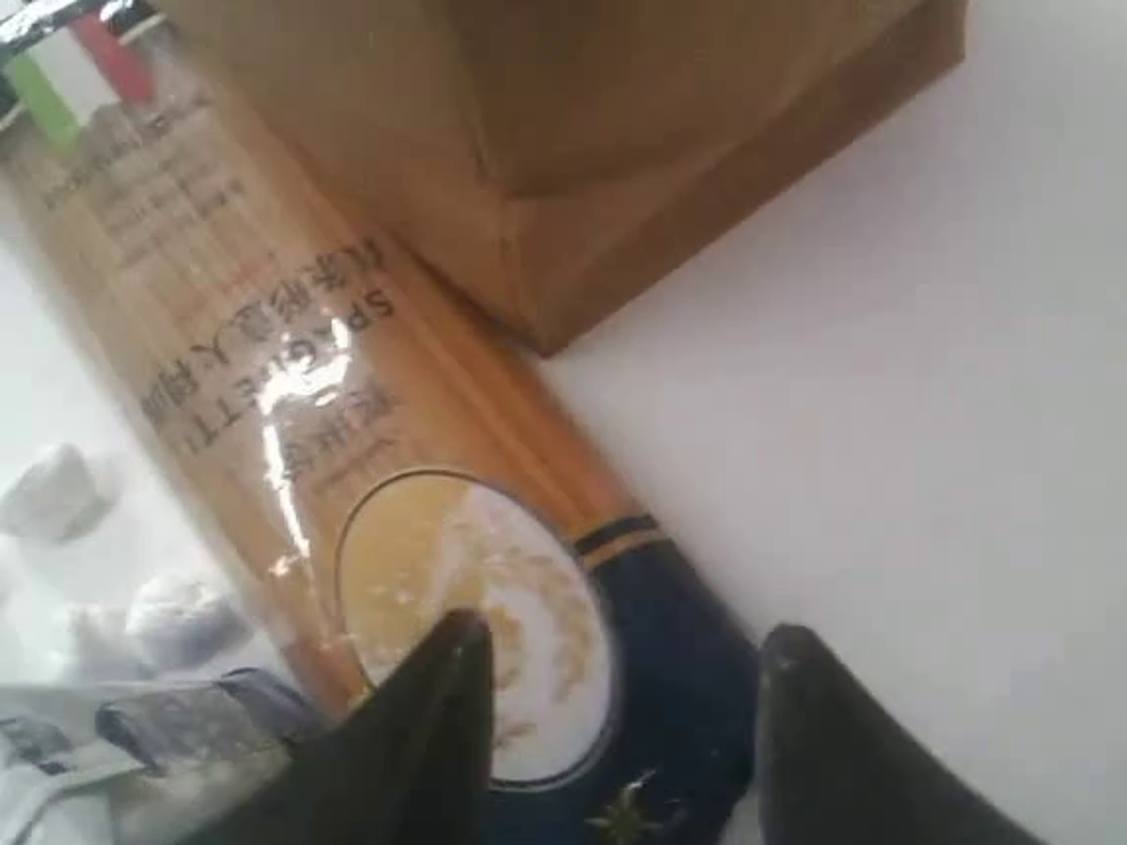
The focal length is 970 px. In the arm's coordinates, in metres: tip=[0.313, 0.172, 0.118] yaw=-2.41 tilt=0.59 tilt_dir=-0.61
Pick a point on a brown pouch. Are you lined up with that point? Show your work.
Brown pouch: at (555, 149)
Spot straight below the gripper: (679, 674)
Error right in the picture: about -0.019 m
Error up in the picture: about 0.095 m
Picture right, in the arm's axes = (cos(yaw), sin(yaw)) = (cos(-2.41), sin(-2.41)) = (-0.744, -0.668)
Picture up, in the arm's axes = (-sin(yaw), cos(yaw)) = (0.668, -0.744)
Move = error right * picture right + error up * picture up = -0.019 * (-0.744, -0.668) + 0.095 * (0.668, -0.744) = (0.078, -0.058) m
Target = tip + move = (0.313, 0.172) + (0.078, -0.058) = (0.391, 0.114) m
Length of the move = sqrt(0.078^2 + (-0.058)^2) = 0.097 m
Lined up (within 0.02 m)? 0.097 >= 0.02, so no
